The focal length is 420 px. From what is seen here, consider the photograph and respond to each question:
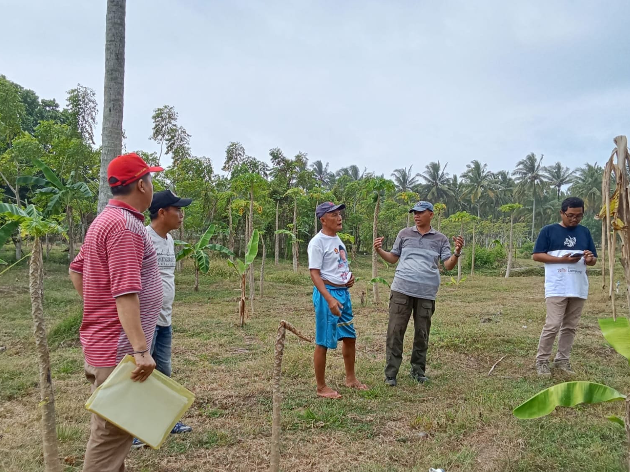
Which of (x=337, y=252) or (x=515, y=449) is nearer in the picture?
(x=515, y=449)

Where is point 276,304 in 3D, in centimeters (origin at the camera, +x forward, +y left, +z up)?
(991, 92, -163)

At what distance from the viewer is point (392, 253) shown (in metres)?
4.35

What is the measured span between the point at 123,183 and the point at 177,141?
47.0ft

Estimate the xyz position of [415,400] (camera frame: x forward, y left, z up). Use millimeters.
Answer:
(3687, -888, -1455)

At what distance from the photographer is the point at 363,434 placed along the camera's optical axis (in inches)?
119

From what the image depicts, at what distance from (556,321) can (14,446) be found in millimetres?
4673

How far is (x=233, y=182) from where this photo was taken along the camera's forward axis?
11.0 m

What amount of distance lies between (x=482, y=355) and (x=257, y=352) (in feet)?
9.31

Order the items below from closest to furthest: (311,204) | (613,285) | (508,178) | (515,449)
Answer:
(613,285), (515,449), (311,204), (508,178)

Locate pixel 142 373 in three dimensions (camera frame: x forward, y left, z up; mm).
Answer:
(1805, 750, -595)

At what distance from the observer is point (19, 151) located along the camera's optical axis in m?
10.9

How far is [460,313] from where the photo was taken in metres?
8.43

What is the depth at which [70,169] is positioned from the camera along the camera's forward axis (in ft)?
42.4

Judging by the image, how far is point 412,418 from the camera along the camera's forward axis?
3.29 m

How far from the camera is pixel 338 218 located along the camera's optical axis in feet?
12.3

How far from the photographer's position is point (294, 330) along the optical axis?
2146mm

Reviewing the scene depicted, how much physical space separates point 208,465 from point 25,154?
450 inches

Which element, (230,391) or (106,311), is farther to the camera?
(230,391)

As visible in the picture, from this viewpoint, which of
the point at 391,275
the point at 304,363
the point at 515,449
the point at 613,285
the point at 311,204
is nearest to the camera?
the point at 613,285

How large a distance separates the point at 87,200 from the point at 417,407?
50.9 ft

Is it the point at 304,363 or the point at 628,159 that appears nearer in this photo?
the point at 628,159

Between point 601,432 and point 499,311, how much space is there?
6.11 metres
